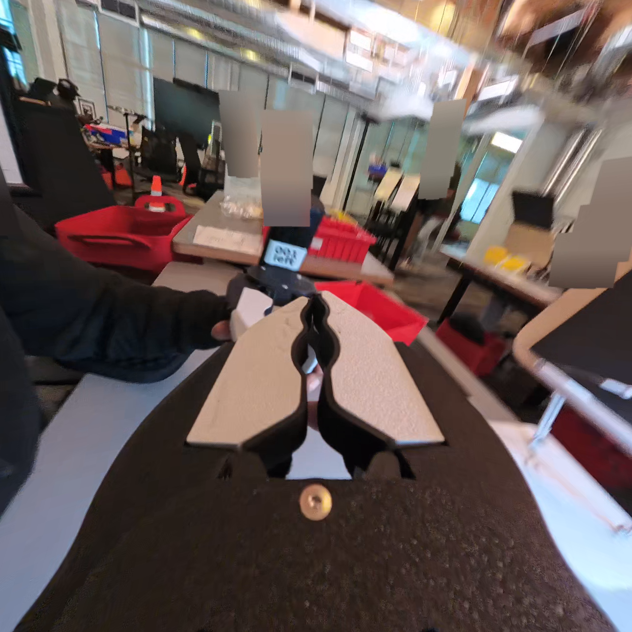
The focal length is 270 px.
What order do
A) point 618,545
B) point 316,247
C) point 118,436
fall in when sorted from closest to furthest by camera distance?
1. point 118,436
2. point 618,545
3. point 316,247

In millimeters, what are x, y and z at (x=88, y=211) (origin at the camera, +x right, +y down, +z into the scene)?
(-798, -368, 931)

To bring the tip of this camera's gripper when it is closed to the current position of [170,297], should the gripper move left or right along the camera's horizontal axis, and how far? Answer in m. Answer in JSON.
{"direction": "left", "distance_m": 0.206}

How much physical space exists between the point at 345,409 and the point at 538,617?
4.4 centimetres

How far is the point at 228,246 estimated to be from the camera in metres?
0.845

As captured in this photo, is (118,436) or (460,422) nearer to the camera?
(460,422)

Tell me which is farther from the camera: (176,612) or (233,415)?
(233,415)

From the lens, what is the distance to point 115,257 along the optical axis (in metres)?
0.769

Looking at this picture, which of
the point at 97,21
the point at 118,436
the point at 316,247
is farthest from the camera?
the point at 97,21

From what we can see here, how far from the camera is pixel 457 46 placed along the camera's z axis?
3.021m

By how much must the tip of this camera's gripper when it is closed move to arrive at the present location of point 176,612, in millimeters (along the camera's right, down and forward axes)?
(-19, 51, -106)

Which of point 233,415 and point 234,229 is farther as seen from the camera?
point 234,229

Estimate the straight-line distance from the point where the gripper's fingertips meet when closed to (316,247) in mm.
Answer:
862

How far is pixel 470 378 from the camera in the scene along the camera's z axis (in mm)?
619

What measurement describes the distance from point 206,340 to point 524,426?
1.954 ft

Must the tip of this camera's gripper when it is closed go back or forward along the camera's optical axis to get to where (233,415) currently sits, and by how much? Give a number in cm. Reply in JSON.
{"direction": "back", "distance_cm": 7.4}

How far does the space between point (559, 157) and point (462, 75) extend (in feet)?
6.725

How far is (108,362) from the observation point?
39.3 centimetres

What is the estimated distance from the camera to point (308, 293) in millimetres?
261

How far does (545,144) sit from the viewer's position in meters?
4.075

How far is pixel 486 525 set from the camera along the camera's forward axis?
47 millimetres

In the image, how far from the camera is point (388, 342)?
95 millimetres

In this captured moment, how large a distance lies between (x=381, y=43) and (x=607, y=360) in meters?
5.804

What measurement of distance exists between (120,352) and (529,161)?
5820 millimetres

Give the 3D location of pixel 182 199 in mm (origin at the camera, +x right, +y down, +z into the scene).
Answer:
(-1780, -1556, 3536)

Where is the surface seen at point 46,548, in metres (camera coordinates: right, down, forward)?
(-0.235, 0.202, 0.231)
